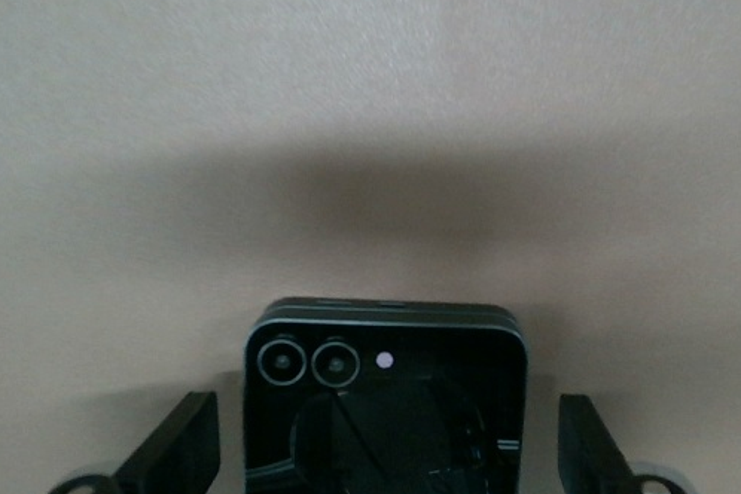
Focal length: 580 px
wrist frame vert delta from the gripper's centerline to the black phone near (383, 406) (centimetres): 1 up
